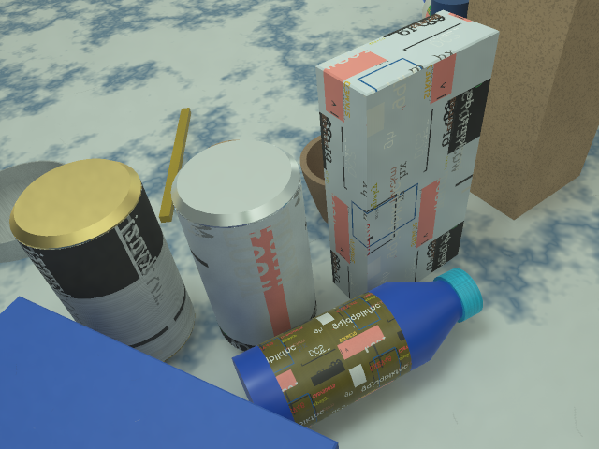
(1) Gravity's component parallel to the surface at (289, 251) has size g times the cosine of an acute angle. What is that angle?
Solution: 0°.
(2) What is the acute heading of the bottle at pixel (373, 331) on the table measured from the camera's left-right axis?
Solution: 27°.
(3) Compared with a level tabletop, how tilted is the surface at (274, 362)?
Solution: 1°.
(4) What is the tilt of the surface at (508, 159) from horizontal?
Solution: 90°.
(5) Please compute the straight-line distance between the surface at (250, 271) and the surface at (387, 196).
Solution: 82 millimeters.
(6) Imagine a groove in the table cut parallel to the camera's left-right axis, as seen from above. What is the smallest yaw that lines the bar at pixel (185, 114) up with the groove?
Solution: 87°.
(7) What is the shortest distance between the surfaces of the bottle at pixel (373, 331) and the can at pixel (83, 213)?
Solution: 48 millimeters.
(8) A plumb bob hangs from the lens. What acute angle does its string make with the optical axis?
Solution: 45°.
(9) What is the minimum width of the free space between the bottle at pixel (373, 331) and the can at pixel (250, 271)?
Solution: 6 millimeters.
